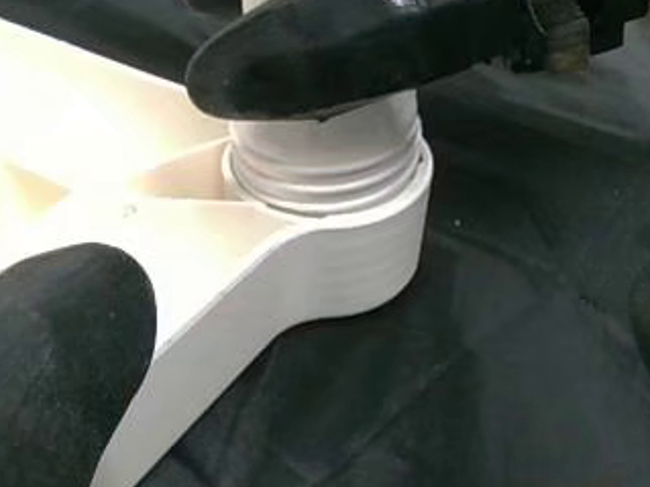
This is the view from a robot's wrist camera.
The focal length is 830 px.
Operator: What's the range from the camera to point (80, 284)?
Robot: 84mm
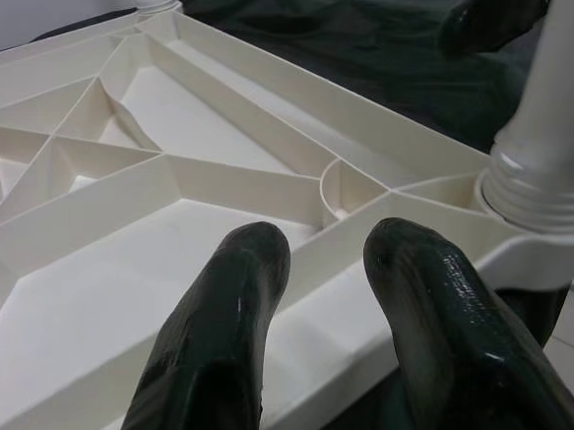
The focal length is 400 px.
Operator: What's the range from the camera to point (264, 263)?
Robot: 80mm
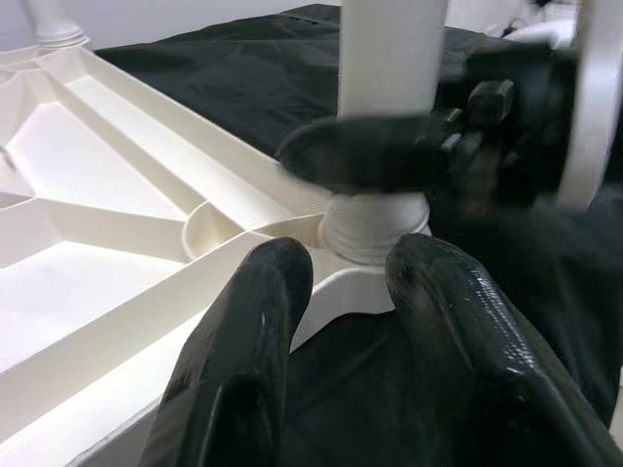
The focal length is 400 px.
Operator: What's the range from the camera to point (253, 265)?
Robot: 80mm
